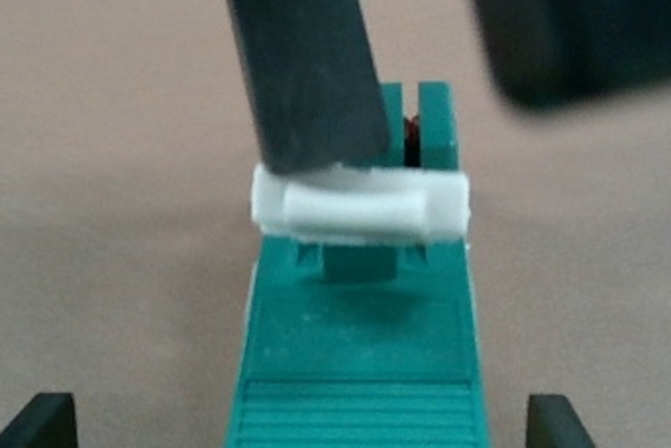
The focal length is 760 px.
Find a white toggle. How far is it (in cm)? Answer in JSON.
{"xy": [361, 207], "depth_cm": 12.7}
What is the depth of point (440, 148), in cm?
15.8
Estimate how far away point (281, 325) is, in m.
0.14
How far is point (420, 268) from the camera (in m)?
0.15
